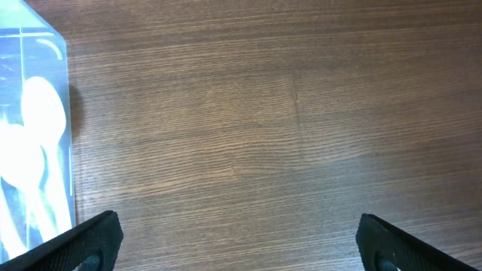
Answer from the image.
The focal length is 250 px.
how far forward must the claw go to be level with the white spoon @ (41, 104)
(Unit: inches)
Around 5.5 in to go.
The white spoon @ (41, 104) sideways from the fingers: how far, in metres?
My estimate is 0.182 m left.
